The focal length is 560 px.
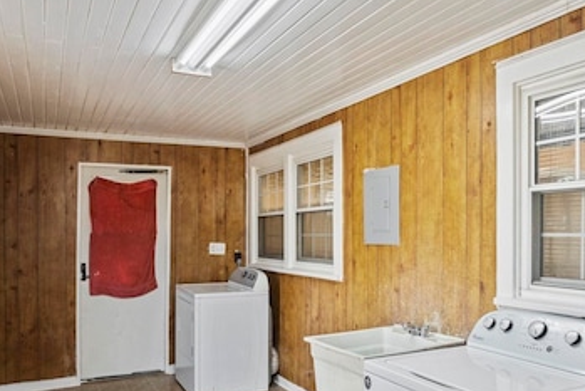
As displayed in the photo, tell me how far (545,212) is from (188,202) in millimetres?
3946

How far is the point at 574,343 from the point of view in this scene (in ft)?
6.10

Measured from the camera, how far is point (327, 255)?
14.6 ft

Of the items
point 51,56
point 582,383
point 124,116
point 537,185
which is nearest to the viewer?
point 582,383

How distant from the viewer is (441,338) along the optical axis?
2915 mm

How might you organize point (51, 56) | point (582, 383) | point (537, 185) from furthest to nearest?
point (51, 56) > point (537, 185) > point (582, 383)

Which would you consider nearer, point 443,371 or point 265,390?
point 443,371

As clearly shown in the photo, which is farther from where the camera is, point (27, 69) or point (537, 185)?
point (27, 69)

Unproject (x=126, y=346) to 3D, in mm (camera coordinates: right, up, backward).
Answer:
(-1621, -1499, -5538)

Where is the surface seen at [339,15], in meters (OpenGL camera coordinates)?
(0.22, 0.80, -2.54)

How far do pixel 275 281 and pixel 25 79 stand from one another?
104 inches

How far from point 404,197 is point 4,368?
395cm

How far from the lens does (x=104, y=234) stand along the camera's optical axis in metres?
5.53

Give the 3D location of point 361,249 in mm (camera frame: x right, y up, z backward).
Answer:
(481, -374, -3781)

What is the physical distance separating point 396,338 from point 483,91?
1.48 meters

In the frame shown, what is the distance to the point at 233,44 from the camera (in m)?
2.82

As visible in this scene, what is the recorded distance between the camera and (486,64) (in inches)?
108

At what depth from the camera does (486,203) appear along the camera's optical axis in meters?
2.70

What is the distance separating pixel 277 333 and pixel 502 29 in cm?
341

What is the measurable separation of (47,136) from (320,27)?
3588 mm

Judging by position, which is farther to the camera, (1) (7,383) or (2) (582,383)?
(1) (7,383)

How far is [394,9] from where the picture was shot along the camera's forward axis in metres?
2.47

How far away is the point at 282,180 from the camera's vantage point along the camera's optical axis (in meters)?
5.25
